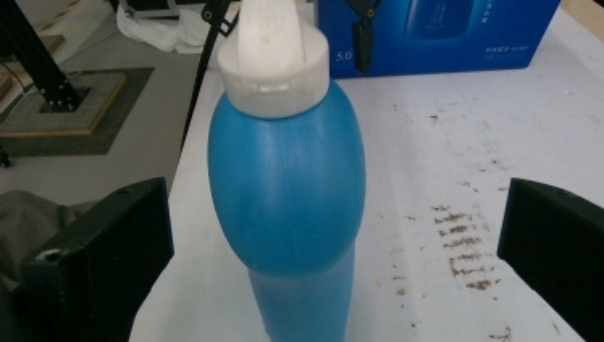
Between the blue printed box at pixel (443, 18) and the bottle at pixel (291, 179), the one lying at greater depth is the blue printed box.
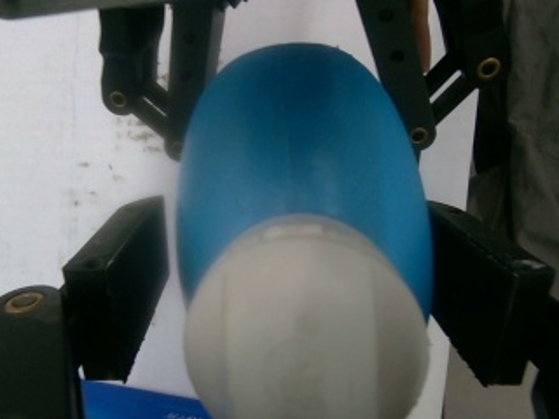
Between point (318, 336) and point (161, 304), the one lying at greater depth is point (161, 304).
